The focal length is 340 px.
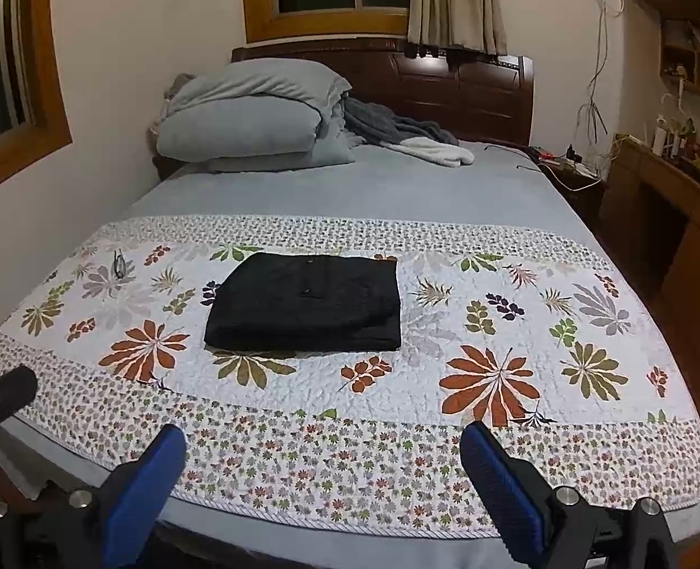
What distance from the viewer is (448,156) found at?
1.344m

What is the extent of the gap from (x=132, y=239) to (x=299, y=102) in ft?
2.564

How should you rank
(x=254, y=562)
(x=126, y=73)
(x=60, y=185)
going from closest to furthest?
(x=254, y=562)
(x=60, y=185)
(x=126, y=73)

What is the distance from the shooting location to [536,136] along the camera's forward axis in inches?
69.53

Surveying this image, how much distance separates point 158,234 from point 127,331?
438 mm

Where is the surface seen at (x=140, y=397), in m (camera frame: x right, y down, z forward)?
(-0.337, 0.175, 0.457)

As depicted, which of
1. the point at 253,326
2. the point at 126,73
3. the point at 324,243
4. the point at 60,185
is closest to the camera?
the point at 253,326

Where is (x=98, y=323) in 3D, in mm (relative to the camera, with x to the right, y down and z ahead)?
(-536, 68, 590)

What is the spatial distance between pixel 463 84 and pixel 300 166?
1.166 meters

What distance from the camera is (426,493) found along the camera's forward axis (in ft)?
1.159

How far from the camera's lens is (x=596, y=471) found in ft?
1.116

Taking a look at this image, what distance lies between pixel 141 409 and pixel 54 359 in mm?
286

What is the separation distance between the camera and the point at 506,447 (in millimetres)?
397

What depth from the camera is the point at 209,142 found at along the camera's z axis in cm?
120.5

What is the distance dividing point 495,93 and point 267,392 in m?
2.006

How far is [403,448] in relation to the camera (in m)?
0.409

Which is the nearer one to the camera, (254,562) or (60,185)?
(254,562)

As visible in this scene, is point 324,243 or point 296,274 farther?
point 324,243

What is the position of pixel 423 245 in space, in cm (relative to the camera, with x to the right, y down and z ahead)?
(18.5, -10.0, 84.5)

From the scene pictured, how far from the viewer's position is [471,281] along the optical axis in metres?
0.709

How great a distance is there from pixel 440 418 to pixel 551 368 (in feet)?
0.757

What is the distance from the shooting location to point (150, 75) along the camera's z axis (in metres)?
1.585

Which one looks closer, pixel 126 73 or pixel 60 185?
pixel 60 185
